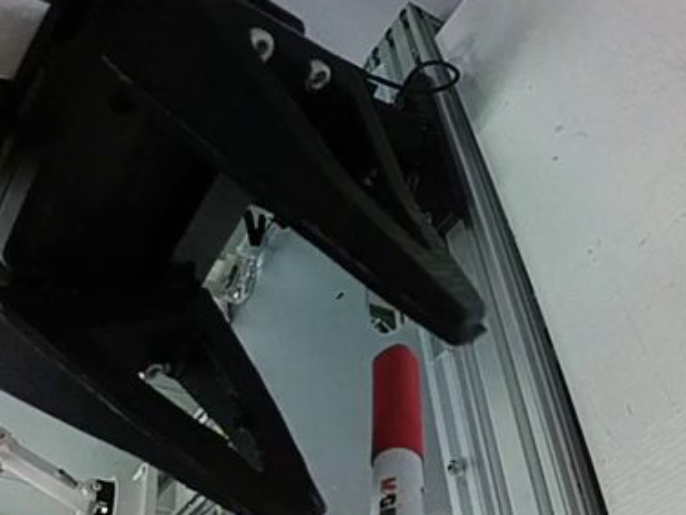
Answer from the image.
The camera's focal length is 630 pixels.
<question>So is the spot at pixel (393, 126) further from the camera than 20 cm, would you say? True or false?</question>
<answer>true</answer>
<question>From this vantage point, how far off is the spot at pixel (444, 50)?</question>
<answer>60.2 cm</answer>
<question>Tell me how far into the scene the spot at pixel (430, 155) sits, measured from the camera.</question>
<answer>52.2 cm</answer>
